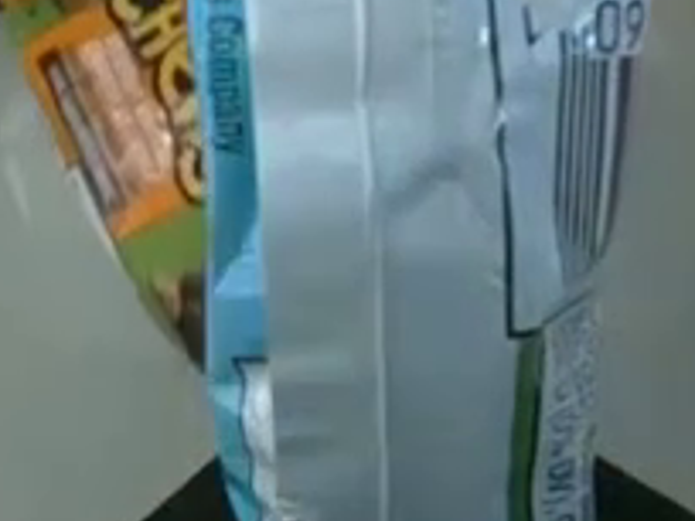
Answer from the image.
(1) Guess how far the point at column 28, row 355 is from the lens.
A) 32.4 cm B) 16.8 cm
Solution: B) 16.8 cm
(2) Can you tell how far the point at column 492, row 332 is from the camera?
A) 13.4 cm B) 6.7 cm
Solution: B) 6.7 cm
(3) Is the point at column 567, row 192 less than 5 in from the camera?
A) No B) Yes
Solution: B) Yes
